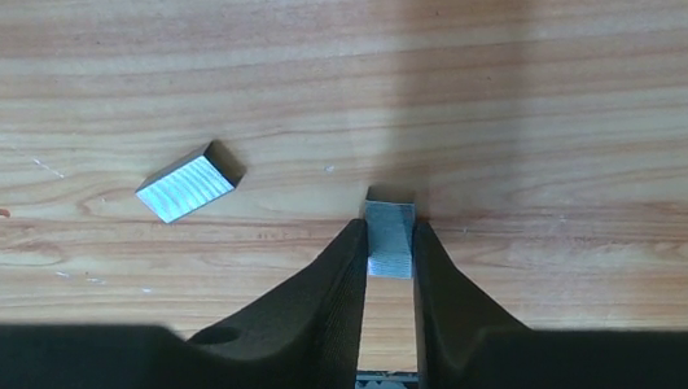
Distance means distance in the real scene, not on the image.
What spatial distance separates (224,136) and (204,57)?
0.071ft

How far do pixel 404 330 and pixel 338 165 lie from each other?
6.5 cm

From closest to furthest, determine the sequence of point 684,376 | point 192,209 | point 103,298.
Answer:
1. point 684,376
2. point 192,209
3. point 103,298

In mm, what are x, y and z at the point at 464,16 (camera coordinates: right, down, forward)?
(25, -37, 111)

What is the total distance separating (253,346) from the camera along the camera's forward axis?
0.234ft

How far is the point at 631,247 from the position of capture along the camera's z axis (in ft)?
0.46

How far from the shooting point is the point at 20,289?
20.3 centimetres

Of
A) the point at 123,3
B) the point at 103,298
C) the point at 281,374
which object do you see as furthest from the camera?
the point at 103,298

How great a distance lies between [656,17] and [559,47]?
0.064 ft

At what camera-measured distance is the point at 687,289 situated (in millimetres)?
145

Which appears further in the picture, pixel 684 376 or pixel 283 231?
pixel 283 231

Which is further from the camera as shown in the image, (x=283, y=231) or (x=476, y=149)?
(x=283, y=231)

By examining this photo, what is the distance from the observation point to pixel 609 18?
10.5 centimetres

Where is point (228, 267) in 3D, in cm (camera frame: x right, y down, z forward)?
(-3.4, 2.2, 17.5)

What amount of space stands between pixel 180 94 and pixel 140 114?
0.01 metres

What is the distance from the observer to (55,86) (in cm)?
14.4

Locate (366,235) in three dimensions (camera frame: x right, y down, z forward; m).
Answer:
(0.006, 0.010, 0.135)

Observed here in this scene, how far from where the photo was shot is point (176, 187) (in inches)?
5.90

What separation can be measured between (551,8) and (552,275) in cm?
7.7

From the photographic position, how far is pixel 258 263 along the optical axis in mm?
172

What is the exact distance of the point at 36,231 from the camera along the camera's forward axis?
182mm
